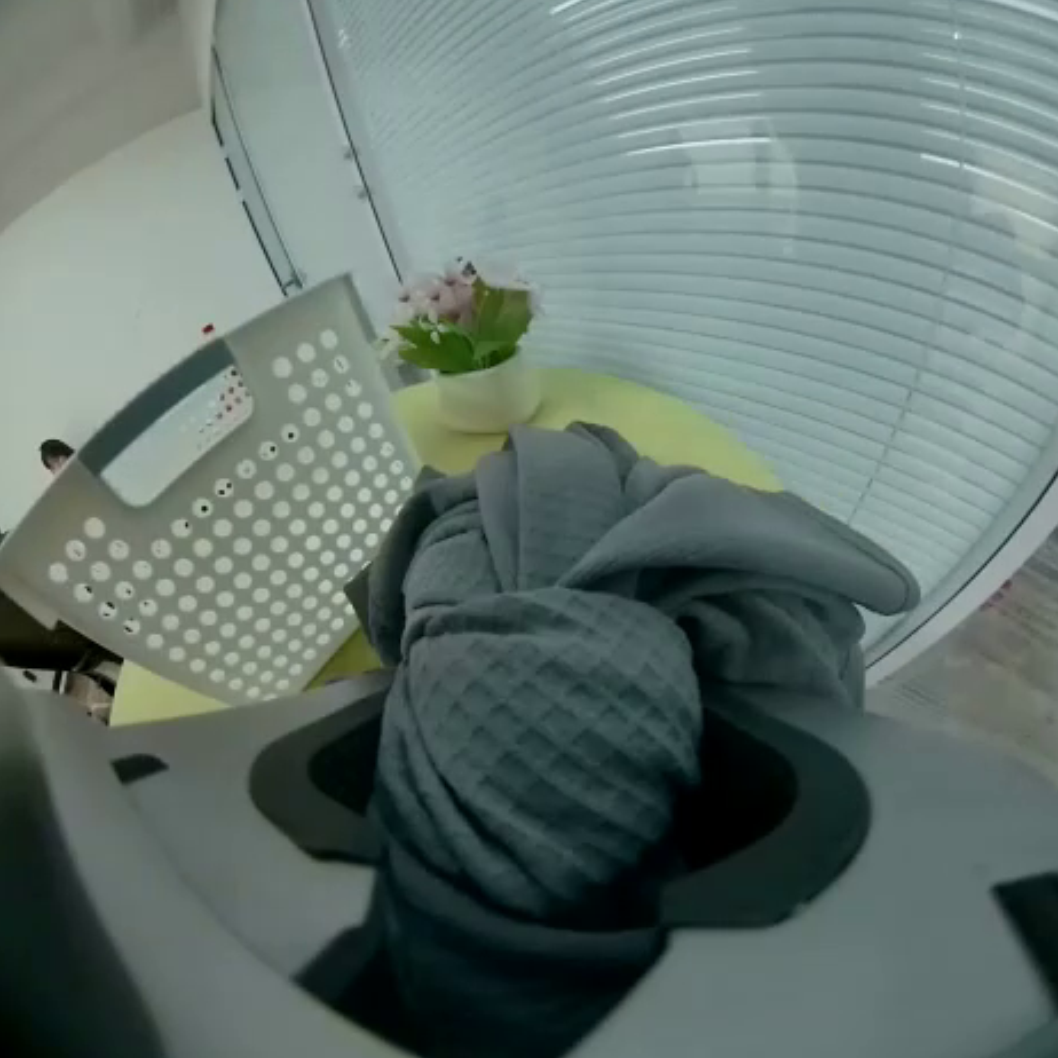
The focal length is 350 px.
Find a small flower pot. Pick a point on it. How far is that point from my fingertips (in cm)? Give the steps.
Where the fingertips would meet: pixel (523, 659), depth ≈ 10.7 cm
Small flower pot: pixel (477, 401), depth ≈ 38.9 cm
Forward = object depth - fingertip depth = 38.9 - 10.7 = 28.2 cm
Right of the fingertips ≈ -7.1 cm
Down from the fingertips ≈ -16.2 cm
Distance = √(forward² + right² + down²) = √(28.2² + (-7.1)² + (-16.2)²) = 33.3 cm
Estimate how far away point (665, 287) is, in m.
0.352
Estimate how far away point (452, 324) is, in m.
0.350
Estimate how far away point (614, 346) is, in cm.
46.4
